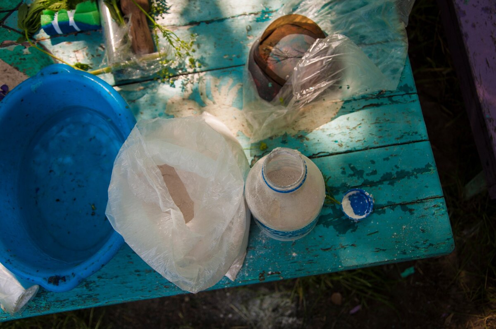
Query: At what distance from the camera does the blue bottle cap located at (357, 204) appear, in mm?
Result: 815 mm
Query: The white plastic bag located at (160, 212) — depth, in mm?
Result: 736 mm
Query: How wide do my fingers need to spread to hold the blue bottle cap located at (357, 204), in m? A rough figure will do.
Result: 0.05 m
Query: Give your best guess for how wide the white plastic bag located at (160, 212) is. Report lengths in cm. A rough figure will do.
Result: 21 cm
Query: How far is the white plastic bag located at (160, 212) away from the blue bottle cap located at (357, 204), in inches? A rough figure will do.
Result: 13 in
